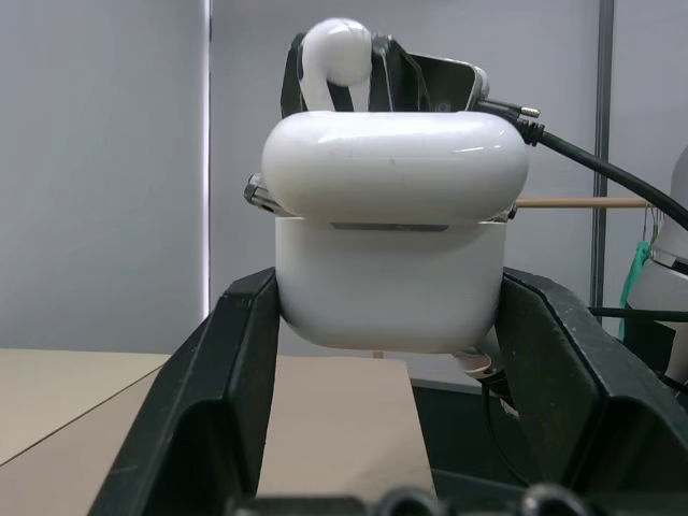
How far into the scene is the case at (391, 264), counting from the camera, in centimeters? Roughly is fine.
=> approximately 9 cm
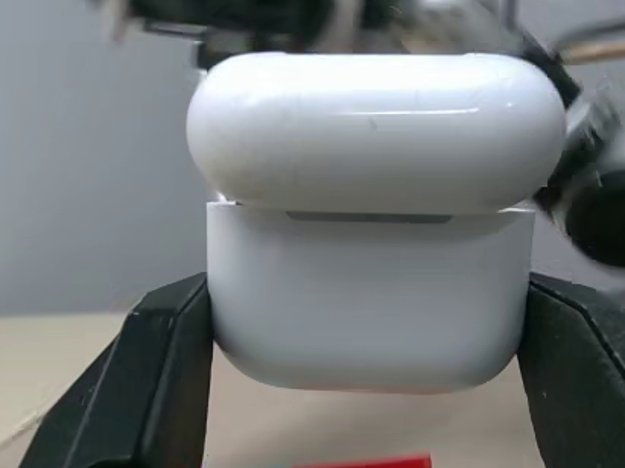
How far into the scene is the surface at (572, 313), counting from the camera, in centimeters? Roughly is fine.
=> approximately 8 cm
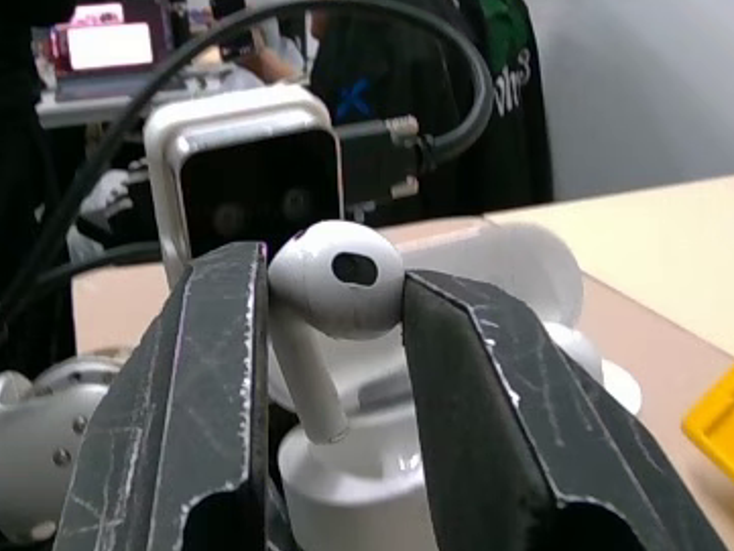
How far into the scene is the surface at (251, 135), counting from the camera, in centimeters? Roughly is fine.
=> approximately 19 cm
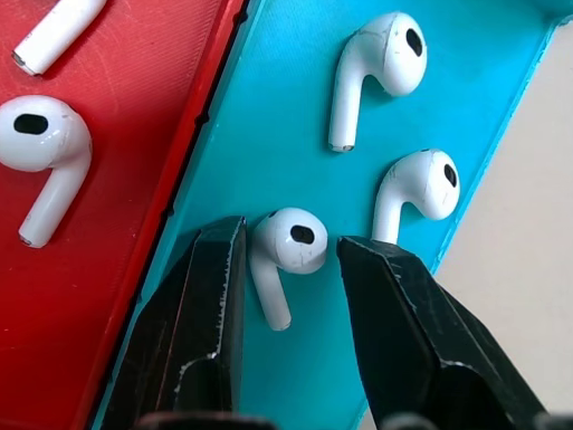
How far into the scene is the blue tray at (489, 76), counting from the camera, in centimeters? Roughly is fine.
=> approximately 11 cm
